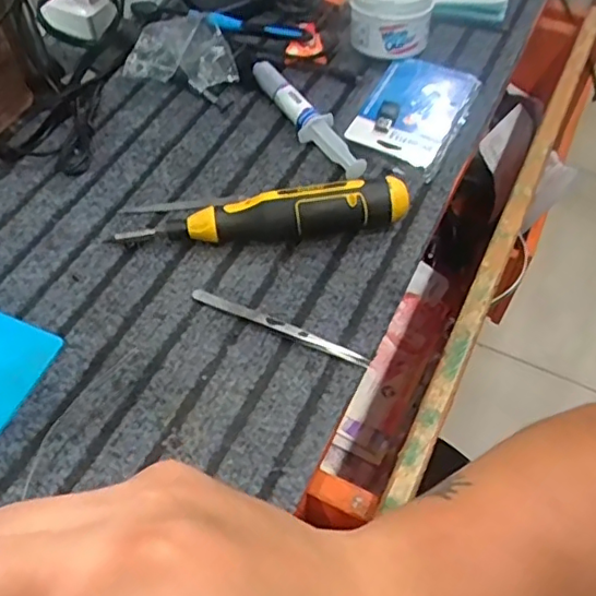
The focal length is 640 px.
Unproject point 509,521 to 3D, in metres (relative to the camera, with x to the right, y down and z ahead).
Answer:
(0.078, 0.082, 0.235)

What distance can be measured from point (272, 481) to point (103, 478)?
0.103m

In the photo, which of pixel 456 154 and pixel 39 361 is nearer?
pixel 39 361

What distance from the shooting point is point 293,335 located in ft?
1.429

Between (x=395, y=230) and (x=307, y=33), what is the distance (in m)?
0.239

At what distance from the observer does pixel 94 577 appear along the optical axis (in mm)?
139

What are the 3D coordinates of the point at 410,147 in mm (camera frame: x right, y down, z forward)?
(95, -126, 536)

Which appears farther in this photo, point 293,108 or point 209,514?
point 293,108

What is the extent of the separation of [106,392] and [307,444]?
5.32 inches

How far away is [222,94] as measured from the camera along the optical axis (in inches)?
22.85

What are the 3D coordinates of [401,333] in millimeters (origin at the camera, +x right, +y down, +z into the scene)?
(105, 36, 649)

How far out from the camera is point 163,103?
58.2 centimetres

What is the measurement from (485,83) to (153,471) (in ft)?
1.707

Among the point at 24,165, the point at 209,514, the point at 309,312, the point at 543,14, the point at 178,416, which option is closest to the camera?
the point at 209,514

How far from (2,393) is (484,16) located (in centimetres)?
56.5

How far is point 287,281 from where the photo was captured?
0.468 metres

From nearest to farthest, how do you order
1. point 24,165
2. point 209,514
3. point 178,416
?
point 209,514, point 178,416, point 24,165

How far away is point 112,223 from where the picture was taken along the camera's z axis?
19.65 inches

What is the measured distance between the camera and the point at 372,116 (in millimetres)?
552

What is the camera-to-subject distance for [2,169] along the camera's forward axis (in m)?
0.529

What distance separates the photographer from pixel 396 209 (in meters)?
0.470

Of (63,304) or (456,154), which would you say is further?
(456,154)

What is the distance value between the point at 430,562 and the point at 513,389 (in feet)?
3.828
